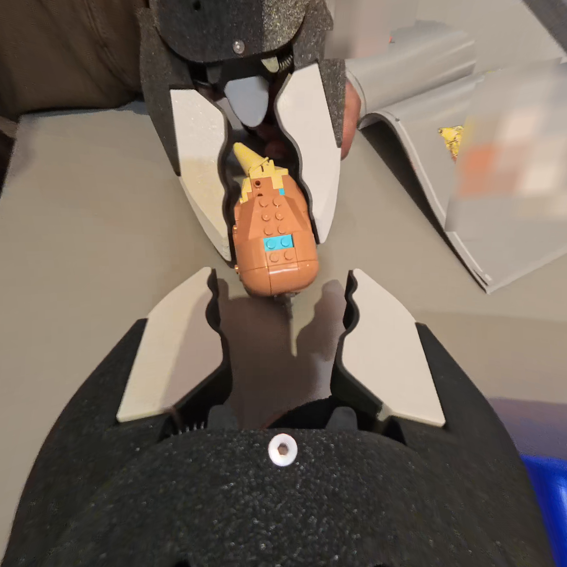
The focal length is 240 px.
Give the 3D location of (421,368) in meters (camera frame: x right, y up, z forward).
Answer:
(0.042, -0.026, 0.073)

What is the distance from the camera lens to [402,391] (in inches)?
2.61

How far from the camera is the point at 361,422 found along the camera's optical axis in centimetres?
7.0

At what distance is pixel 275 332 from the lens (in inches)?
6.54

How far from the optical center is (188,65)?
0.119 m

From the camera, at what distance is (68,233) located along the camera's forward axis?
19.2 centimetres

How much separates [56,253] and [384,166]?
0.919 feet

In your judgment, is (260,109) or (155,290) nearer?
(260,109)

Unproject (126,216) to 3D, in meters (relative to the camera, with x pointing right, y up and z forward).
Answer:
(-0.130, 0.055, 0.197)

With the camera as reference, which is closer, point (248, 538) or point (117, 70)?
point (248, 538)

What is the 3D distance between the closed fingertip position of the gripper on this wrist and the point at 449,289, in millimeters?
126

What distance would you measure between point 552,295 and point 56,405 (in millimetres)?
347

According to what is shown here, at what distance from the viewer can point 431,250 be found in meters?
0.184

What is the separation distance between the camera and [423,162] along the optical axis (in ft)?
0.608

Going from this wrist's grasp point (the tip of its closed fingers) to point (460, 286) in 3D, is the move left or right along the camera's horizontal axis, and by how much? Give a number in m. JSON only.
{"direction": "right", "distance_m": 0.130}

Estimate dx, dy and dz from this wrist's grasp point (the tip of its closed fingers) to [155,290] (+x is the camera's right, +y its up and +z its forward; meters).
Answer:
(-0.095, -0.013, 0.032)

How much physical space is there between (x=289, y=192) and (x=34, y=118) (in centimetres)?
28.0

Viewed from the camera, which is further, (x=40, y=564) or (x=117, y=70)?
(x=117, y=70)

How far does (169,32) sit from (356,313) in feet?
0.505

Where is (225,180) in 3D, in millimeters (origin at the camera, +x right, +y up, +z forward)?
(-34, 61, 140)

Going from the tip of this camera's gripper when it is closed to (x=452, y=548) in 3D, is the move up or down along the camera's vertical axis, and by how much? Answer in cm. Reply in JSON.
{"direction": "down", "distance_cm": 5.1}

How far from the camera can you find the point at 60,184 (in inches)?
8.17

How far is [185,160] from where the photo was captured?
0.429 feet

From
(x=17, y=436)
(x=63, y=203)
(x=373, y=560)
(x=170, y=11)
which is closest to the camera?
(x=373, y=560)

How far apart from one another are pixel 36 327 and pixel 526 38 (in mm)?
544

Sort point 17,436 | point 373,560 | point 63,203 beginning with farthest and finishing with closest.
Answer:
point 63,203, point 17,436, point 373,560

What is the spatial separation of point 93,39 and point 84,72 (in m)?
0.029
